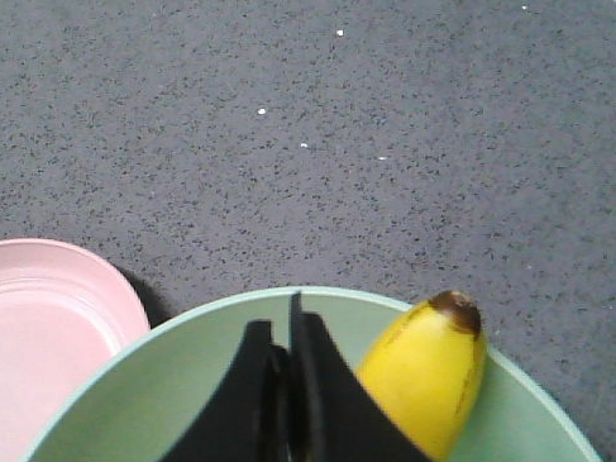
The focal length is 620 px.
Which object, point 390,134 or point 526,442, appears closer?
point 526,442

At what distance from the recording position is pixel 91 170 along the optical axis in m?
0.424

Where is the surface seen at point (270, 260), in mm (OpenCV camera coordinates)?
(-22, 17, 364)

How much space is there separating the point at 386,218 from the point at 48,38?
0.346 metres

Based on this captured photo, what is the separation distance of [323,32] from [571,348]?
29.0cm

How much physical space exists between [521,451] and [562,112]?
250mm

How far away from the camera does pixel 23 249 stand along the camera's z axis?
0.359m

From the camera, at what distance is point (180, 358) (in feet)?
0.799

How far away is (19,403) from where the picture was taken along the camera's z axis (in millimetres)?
326

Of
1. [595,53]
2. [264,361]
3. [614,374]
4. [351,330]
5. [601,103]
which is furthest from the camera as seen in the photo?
[595,53]

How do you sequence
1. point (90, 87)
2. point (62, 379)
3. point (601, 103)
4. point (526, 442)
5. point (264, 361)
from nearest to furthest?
point (264, 361) → point (526, 442) → point (62, 379) → point (601, 103) → point (90, 87)

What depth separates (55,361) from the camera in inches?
13.24

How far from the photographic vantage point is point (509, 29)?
452mm

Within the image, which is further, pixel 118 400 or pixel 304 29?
pixel 304 29

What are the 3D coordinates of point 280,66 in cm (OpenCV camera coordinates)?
(-2.1, -12.4, 46.2)

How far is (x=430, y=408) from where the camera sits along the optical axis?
195 mm

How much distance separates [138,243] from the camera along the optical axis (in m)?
0.381

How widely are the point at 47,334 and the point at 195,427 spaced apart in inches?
11.75

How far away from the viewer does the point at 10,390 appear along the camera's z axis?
0.331 metres

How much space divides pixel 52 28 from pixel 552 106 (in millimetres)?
410

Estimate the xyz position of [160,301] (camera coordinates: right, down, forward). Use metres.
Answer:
(-0.085, 0.041, 0.356)

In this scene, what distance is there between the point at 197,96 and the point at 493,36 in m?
0.219
